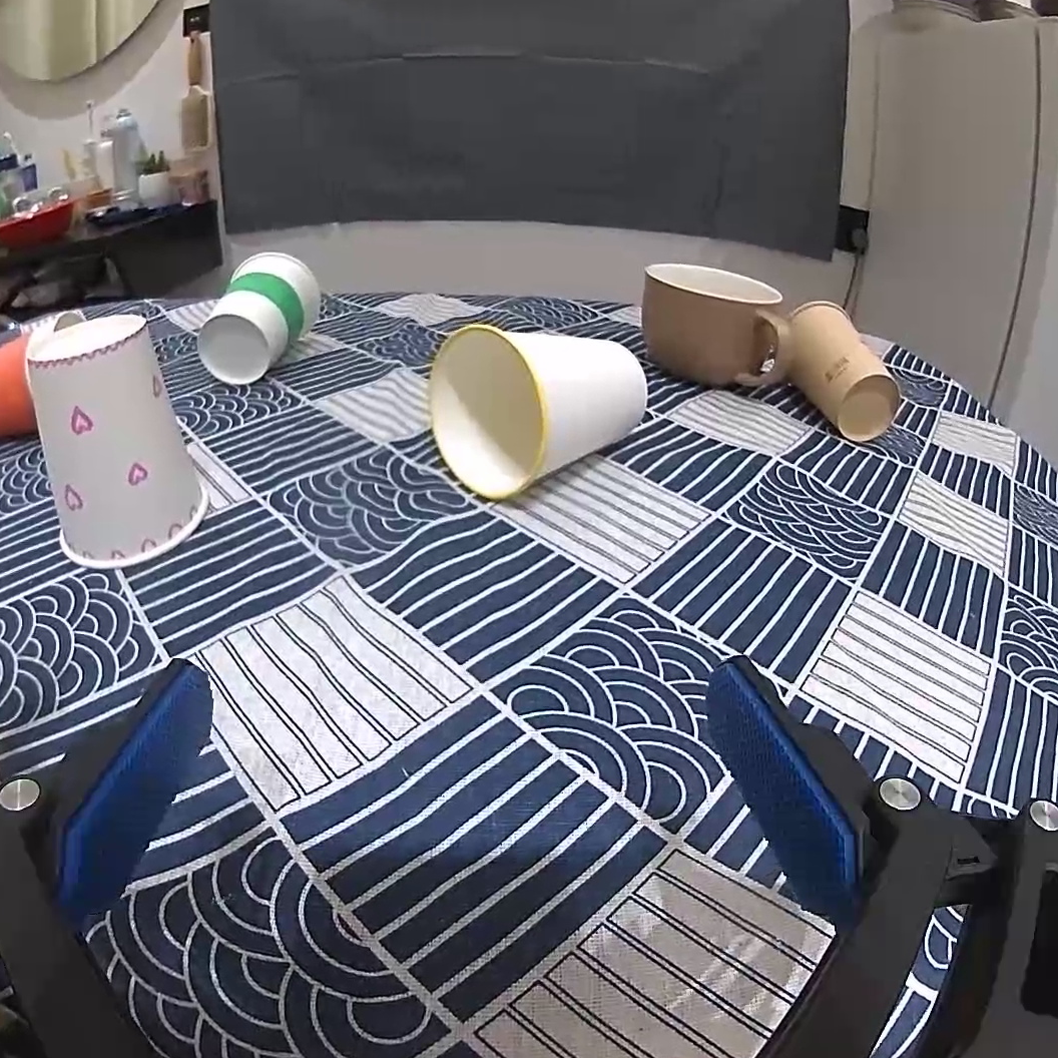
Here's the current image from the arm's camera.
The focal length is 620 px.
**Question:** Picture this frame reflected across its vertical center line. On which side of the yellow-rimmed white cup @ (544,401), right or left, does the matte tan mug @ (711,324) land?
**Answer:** left

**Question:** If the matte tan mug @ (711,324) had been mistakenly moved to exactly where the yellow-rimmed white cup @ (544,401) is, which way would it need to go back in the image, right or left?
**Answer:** right

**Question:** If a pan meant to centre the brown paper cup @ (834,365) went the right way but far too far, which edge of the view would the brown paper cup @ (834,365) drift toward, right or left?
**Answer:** left

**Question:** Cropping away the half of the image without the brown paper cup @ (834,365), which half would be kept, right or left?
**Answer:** right

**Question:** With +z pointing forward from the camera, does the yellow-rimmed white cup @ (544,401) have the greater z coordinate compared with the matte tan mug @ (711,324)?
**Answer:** no

